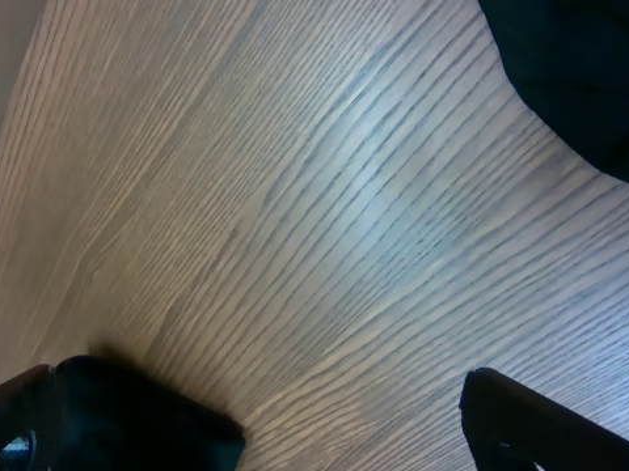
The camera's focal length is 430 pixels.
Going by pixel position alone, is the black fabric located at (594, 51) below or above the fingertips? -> Above.
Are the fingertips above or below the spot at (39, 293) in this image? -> Below.
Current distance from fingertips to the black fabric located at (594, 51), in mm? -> Approximately 246 mm.
